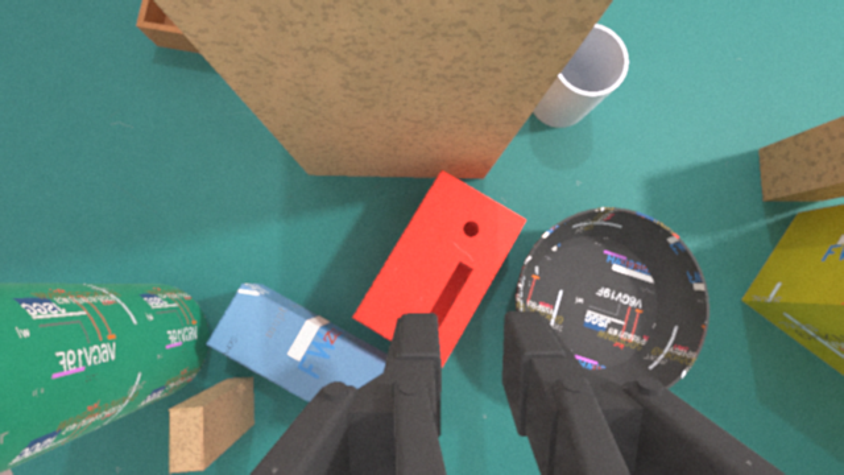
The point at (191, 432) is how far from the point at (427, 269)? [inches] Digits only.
4
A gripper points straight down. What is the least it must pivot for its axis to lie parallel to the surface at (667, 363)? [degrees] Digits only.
20
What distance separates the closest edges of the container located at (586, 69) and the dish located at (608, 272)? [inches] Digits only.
2
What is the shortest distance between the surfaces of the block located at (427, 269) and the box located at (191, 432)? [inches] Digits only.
2
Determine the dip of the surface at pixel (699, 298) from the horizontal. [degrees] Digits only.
79
